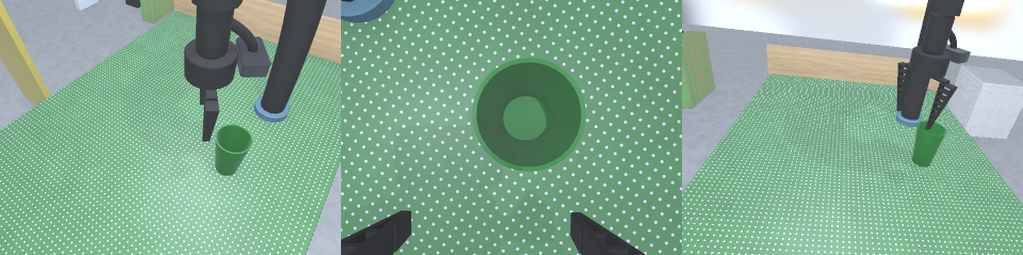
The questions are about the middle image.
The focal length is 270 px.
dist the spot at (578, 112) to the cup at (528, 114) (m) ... 0.101
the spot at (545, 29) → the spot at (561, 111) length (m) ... 0.106
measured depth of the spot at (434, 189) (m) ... 0.285
